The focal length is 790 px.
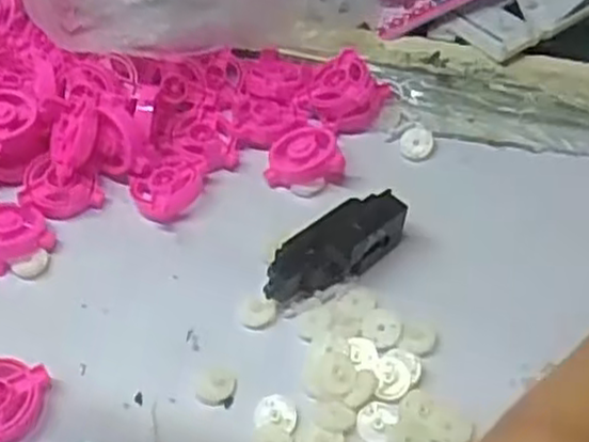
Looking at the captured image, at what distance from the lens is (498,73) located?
586mm

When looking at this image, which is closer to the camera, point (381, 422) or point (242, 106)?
point (381, 422)

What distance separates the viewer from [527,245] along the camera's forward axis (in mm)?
518

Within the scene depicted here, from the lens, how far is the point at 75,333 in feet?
1.565

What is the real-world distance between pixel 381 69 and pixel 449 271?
0.172 metres

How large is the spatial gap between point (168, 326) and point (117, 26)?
219mm

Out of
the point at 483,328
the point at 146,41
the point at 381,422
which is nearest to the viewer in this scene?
the point at 381,422

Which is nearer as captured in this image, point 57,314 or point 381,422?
point 381,422

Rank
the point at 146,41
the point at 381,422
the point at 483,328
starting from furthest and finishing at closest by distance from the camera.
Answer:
the point at 146,41 → the point at 483,328 → the point at 381,422

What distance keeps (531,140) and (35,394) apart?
1.214 feet

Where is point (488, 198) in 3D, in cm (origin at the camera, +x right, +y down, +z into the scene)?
(12.9, -1.5, 53.7)

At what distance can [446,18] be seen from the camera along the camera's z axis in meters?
0.626

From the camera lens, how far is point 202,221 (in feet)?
1.738

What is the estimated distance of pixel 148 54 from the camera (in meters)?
0.548

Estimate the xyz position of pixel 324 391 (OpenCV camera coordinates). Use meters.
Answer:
(0.017, 0.094, 0.442)

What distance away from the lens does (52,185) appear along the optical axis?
530 millimetres

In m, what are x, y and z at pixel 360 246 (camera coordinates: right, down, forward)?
(0.039, 0.015, 0.473)

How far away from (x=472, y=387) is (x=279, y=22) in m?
0.303

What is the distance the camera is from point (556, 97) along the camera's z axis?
573mm

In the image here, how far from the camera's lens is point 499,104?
0.576 m

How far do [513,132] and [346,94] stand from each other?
12.2 centimetres

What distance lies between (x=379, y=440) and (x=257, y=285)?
0.122 metres

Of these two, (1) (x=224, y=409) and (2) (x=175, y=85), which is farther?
(2) (x=175, y=85)
